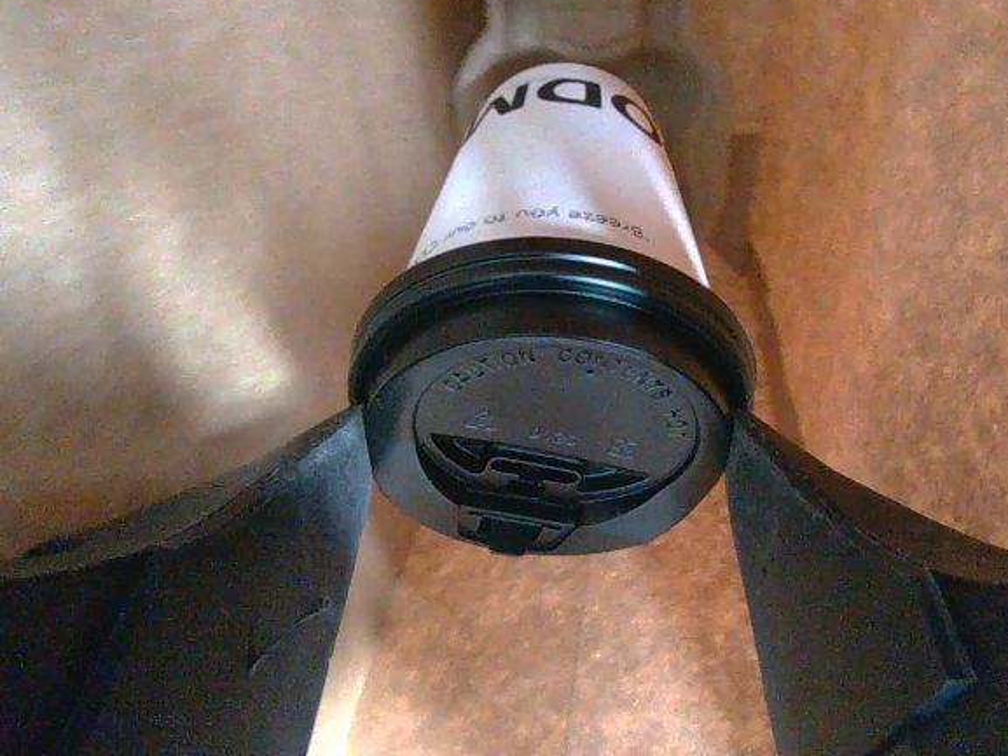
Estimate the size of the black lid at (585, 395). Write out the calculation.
Physical size: about 8.1 cm
Edge pixels: (352, 395), (750, 395)
Apparent size = 750 - 352 = 398 px
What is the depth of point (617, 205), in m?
0.147
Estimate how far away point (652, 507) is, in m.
0.150
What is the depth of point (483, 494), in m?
0.153
